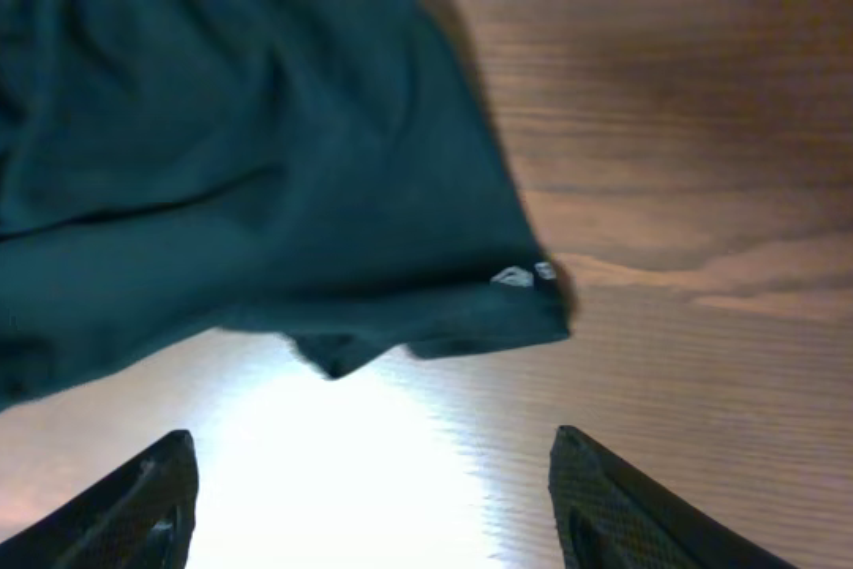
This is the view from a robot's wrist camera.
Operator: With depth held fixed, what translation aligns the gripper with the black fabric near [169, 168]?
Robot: Left 113 millimeters / up 10 millimeters
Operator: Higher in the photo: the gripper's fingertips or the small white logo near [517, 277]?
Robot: The small white logo near [517, 277]
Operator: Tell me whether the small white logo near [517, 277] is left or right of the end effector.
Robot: Right
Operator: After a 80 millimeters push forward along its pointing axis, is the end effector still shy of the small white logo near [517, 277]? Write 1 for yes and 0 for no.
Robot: 1
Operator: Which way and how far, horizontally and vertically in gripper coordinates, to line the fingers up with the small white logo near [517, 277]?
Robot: Right 73 millimeters / down 34 millimeters
